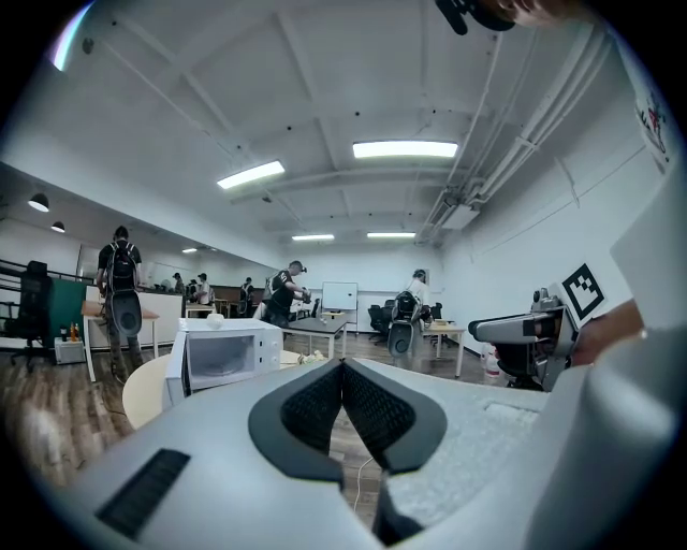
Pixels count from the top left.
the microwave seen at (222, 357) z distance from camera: 0.66m
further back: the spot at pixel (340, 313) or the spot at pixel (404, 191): the spot at pixel (340, 313)
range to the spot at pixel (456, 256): 4.21m
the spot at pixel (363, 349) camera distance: 3.72m
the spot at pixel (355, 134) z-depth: 2.12m
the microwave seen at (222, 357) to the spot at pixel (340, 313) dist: 4.73m
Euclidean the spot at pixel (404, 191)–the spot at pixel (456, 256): 2.52m
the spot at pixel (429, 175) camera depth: 2.66m
